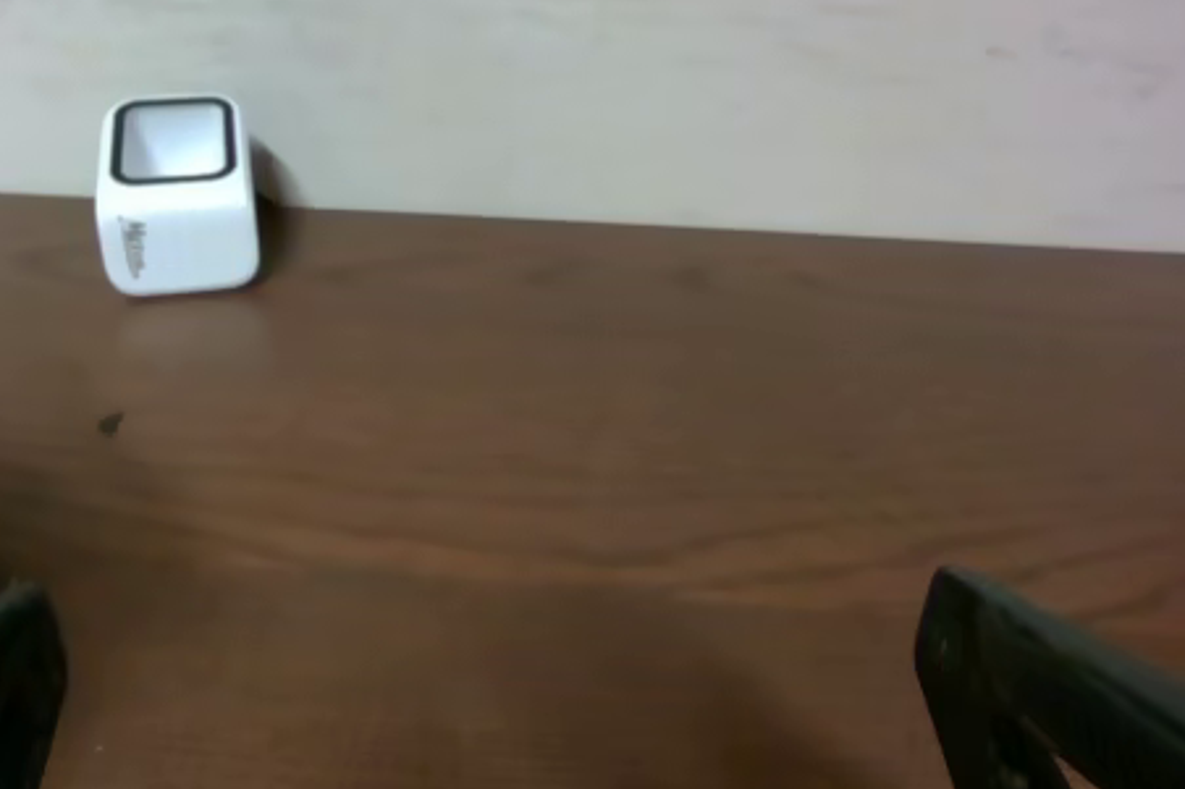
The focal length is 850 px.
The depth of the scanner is 47 centimeters.
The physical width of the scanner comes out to 9 centimeters.
